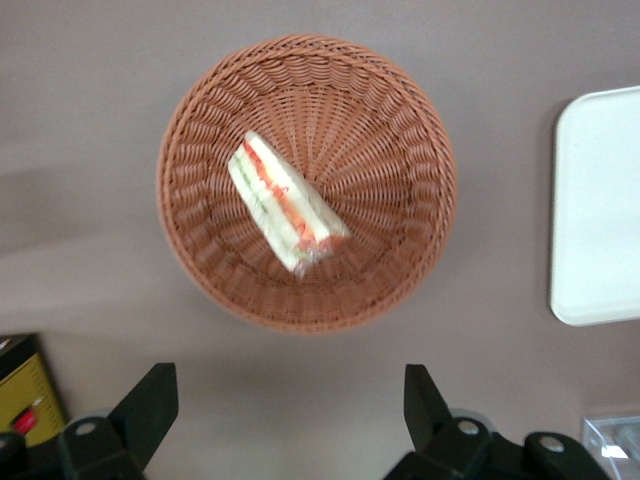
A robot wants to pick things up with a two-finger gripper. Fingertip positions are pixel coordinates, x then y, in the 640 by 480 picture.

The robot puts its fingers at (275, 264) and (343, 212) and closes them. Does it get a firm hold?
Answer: Yes

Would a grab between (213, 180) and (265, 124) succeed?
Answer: No

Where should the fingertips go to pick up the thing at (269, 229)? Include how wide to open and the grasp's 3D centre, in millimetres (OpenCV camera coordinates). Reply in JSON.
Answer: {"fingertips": [[261, 251], [321, 188]], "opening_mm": 79, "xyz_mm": [-28, -22, 342]}

